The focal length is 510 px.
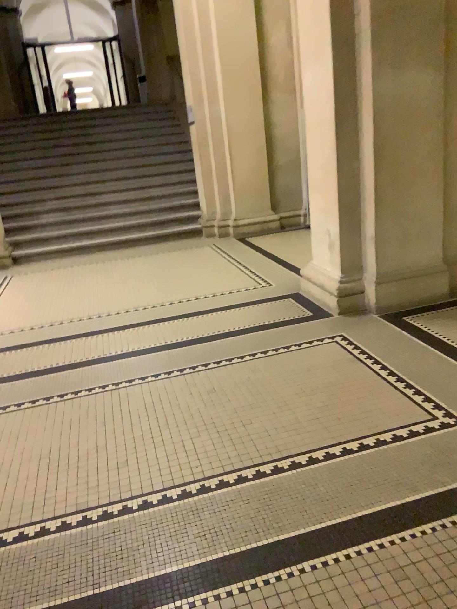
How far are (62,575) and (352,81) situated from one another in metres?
3.27

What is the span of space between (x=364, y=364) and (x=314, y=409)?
570 millimetres

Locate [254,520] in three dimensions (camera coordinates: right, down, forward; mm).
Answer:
(100, 820, 1861)

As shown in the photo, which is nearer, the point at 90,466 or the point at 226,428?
the point at 90,466

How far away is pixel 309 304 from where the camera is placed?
4.01 m

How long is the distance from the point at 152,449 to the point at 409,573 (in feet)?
4.04

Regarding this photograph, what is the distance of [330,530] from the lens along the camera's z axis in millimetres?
1767

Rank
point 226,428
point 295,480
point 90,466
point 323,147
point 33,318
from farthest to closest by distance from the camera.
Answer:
point 33,318, point 323,147, point 226,428, point 90,466, point 295,480

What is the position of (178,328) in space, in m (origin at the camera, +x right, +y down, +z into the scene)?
(-0.37, 0.23, 3.88)

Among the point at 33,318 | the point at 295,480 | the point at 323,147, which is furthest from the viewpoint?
the point at 33,318

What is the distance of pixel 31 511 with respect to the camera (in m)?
2.04

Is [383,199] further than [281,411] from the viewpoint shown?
Yes

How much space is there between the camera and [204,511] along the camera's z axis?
194 centimetres

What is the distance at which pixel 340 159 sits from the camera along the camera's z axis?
3.63 metres

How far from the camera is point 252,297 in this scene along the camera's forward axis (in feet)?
14.3

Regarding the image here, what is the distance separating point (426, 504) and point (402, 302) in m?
2.10

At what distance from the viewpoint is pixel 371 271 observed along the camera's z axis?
11.9 ft

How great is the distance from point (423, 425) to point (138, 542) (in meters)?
1.35

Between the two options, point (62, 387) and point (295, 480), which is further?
point (62, 387)

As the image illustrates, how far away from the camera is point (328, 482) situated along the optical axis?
79.5 inches

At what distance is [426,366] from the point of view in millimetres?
2859

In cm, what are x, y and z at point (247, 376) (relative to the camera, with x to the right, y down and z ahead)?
(12, 46, 301)

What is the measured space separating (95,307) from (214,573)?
3.27 metres
